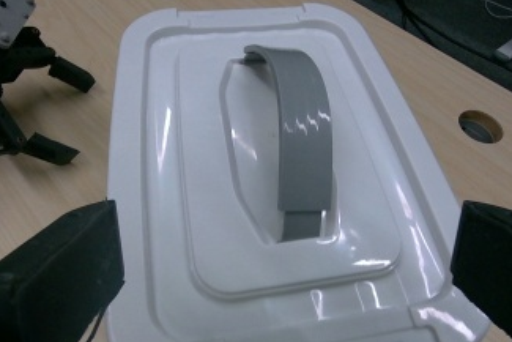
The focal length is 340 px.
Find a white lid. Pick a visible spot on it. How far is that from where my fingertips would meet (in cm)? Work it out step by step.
Where the fingertips would meet: at (283, 207), depth ≈ 11.2 cm
White lid: at (238, 235), depth ≈ 15.6 cm
Forward = object depth - fingertip depth = 15.6 - 11.2 = 4.4 cm
Right of the fingertips ≈ -1.7 cm
Down from the fingertips ≈ 1.5 cm
Total distance = √(forward² + right² + down²) = √(4.4² + (-1.7)² + 1.5²) = 4.9 cm
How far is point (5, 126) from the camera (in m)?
0.271
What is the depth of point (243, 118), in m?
0.193
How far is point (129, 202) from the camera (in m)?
0.161
